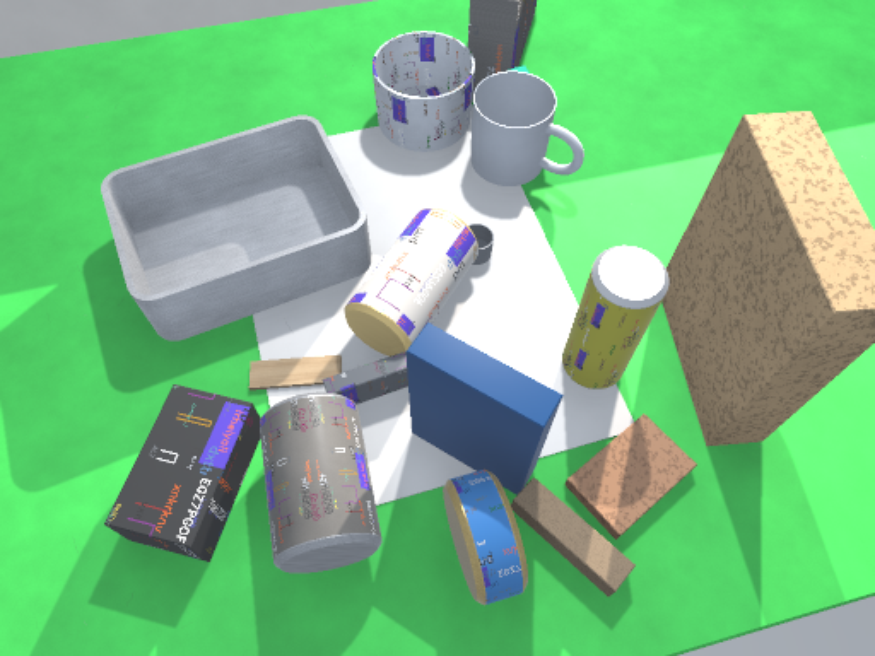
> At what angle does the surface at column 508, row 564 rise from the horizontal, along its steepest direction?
~42°
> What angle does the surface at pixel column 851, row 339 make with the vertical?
~0°
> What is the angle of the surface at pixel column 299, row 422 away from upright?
~84°
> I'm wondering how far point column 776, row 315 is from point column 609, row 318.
~105 mm
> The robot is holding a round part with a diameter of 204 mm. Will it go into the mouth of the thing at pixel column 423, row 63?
nope
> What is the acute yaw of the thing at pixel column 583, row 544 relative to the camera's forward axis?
~47°
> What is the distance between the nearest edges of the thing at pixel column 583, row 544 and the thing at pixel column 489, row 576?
~14 mm
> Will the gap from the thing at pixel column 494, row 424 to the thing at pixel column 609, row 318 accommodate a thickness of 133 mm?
nope
